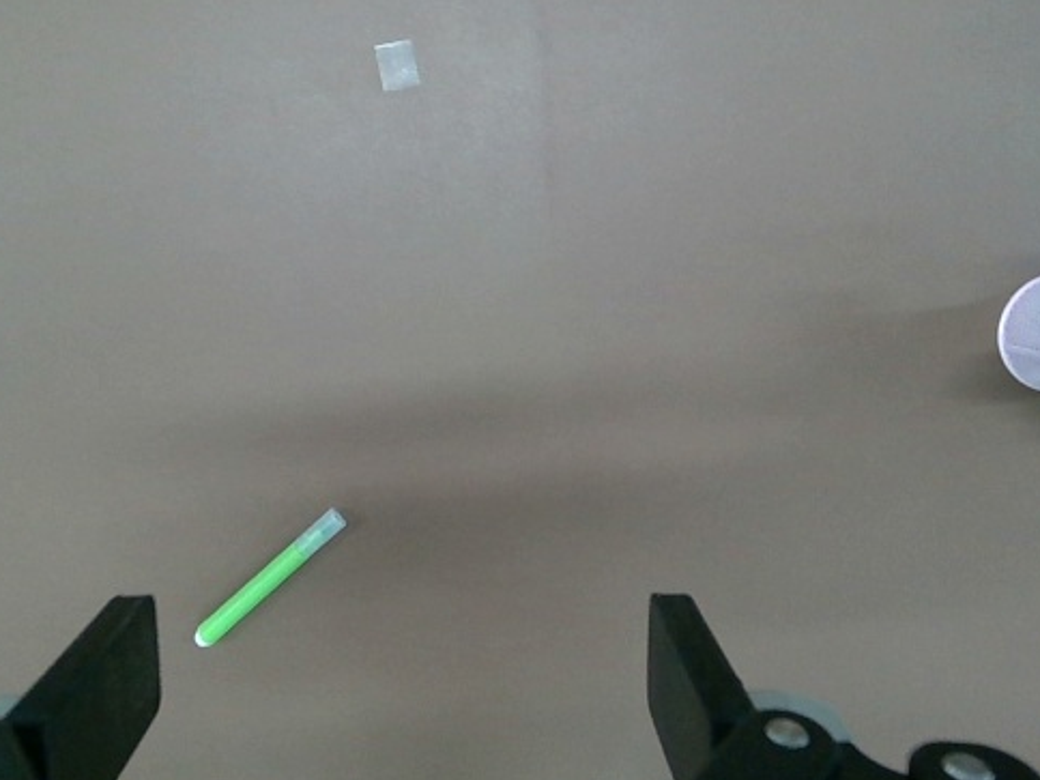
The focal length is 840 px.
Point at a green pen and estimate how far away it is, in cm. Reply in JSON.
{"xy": [295, 555], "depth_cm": 56.7}
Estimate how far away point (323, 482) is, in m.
0.570
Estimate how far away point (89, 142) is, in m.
0.545
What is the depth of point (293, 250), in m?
0.553
